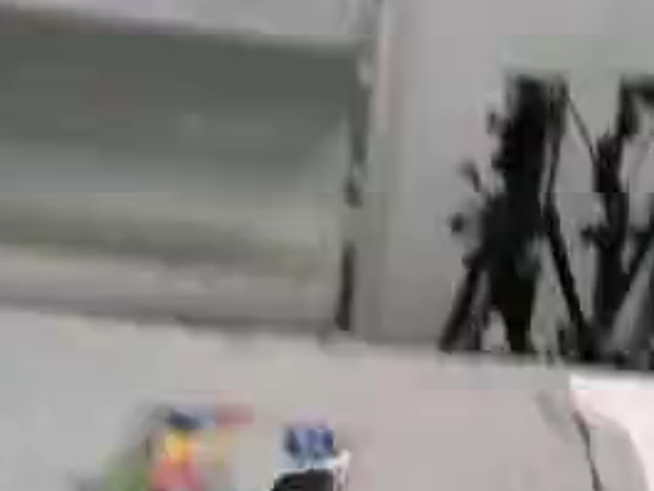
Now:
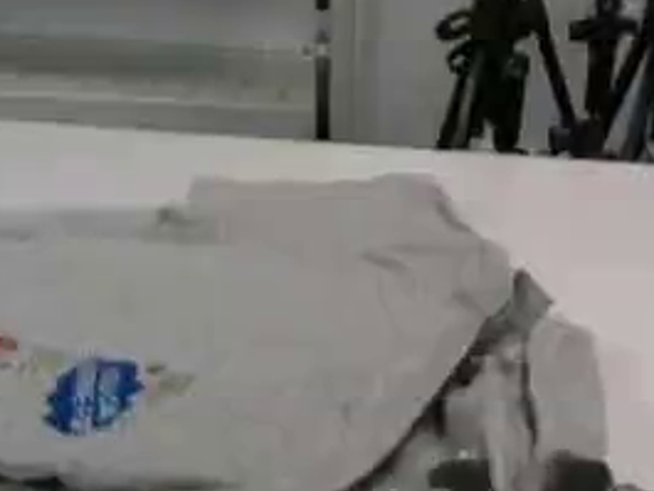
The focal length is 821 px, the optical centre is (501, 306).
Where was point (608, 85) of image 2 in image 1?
[614, 282]
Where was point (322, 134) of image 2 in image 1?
[342, 318]
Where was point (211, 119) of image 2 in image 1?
[230, 306]
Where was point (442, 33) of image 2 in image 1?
[456, 226]
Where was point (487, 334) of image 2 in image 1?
out of view
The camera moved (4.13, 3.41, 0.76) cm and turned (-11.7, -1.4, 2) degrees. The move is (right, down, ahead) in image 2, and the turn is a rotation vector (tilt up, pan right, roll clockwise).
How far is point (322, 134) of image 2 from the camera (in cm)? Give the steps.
Match in image 1: (342, 318)
Lens distortion: small
Without the rotation = (342, 318) rotated by (11.7, 1.4, -2) degrees = (358, 154)
Parallax in x = 358 − 322 = 36 px
Pixels from centre = 358 − 501 = -143 px
Depth = (focal length × move right − pixels from centre × move ahead) / parallax = (821 × 4.13 − (-143) × 0.76) / 36 = (3390.73 − (-108.68)) / 36 = 3499.41 / 36 = 97.2 cm
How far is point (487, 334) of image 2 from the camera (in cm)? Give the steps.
Match in image 1: out of view, so can't triangulate
Depth by eye ≈ 37.8 cm
